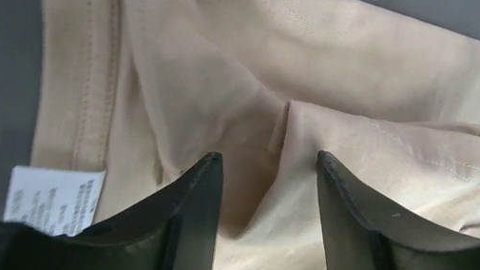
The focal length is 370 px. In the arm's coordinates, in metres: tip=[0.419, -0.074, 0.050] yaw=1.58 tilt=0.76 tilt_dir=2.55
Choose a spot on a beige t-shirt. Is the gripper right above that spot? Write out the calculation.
Beige t-shirt: at (183, 53)
Spot straight below the gripper: (250, 148)
Gap right in the image ≈ -0.030 m
Gap up in the image ≈ 0.044 m
Image right, in the arm's axes = (cos(yaw), sin(yaw)) = (cos(1.58), sin(1.58)) = (-0.009, 1.000)
Image up, in the arm's axes = (-sin(yaw), cos(yaw)) = (-1.000, -0.009)
Move = gap right × image right + gap up × image up = -0.030 × (-0.009, 1.000) + 0.044 × (-1.000, -0.009) = (-0.044, -0.030) m
New position = tip + move = (0.419, -0.074) + (-0.044, -0.030) = (0.375, -0.104) m
Distance to move = √((-0.044)² + (-0.030)²) = 0.053 m
Lined up (within 0.02 m)? 0.053 ≥ 0.02, so no
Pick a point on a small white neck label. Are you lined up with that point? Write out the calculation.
Small white neck label: at (55, 202)
Spot straight below the gripper: (250, 148)
Gap right in the image ≈ -0.077 m
Gap up in the image ≈ -0.010 m
Image right, in the arm's axes = (cos(yaw), sin(yaw)) = (cos(1.58), sin(1.58)) = (-0.009, 1.000)
Image up, in the arm's axes = (-sin(yaw), cos(yaw)) = (-1.000, -0.009)
Move = gap right × image right + gap up × image up = -0.077 × (-0.009, 1.000) + (-0.010) × (-1.000, -0.009) = (0.011, -0.077) m
New position = tip + move = (0.419, -0.074) + (0.011, -0.077) = (0.430, -0.151) m
Distance to move = √(0.011² + (-0.077)²) = 0.078 m
Lined up (within 0.02 m)? 0.078 ≥ 0.02, so no
